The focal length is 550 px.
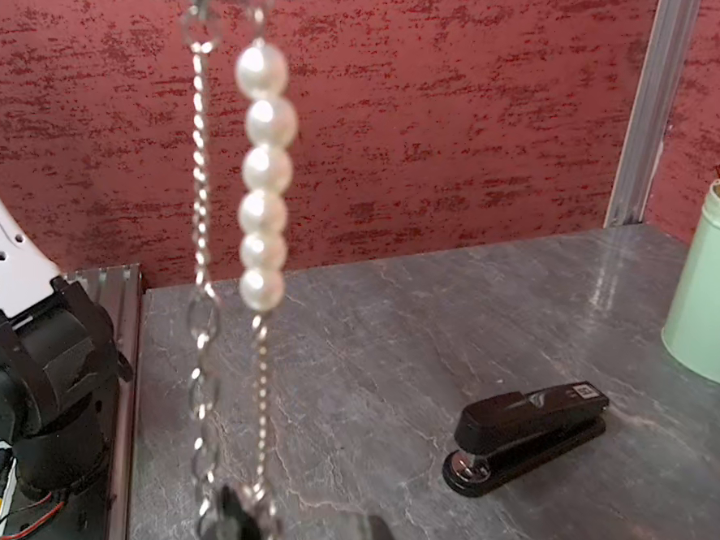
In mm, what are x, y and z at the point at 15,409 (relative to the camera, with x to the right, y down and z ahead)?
(-225, 84, 332)

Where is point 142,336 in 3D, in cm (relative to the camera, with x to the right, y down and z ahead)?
(-23.7, 6.6, 56.7)

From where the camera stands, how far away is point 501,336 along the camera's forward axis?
23.74 inches

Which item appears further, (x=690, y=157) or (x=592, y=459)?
(x=690, y=157)

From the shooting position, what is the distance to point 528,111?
2.538ft

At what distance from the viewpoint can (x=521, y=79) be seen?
29.42 inches

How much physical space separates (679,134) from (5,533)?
88.5 cm

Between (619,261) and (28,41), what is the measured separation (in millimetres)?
744

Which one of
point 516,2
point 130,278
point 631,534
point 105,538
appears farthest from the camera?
point 516,2

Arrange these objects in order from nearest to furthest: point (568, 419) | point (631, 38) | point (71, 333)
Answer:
point (71, 333) < point (568, 419) < point (631, 38)

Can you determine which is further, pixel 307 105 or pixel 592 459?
pixel 307 105

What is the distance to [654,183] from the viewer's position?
85.9 cm

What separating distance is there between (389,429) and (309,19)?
429 mm

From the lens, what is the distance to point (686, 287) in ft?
1.87

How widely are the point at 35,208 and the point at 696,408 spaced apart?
714mm

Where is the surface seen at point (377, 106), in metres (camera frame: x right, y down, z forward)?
(0.017, -0.196, 0.697)

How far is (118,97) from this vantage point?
58.7 centimetres

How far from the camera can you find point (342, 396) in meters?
0.51

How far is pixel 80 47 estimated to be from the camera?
1.807 feet

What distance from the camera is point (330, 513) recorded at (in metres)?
0.41

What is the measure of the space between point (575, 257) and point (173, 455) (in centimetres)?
55.2

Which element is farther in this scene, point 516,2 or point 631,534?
point 516,2

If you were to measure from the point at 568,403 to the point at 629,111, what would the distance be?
52.5cm
